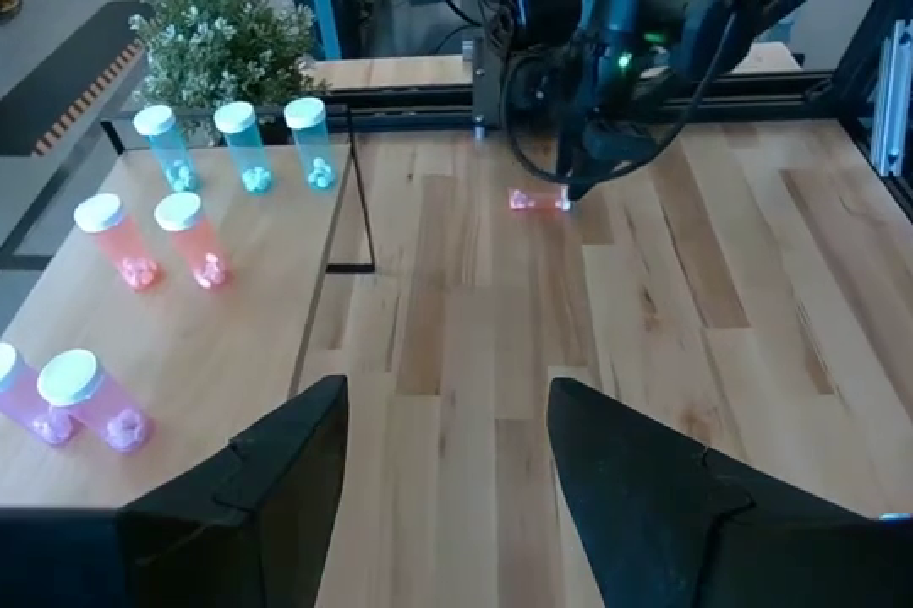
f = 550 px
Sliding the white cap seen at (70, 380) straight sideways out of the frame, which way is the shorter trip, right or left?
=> left
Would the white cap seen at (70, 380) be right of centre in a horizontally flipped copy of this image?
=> yes
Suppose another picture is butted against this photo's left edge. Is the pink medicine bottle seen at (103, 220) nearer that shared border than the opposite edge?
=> yes
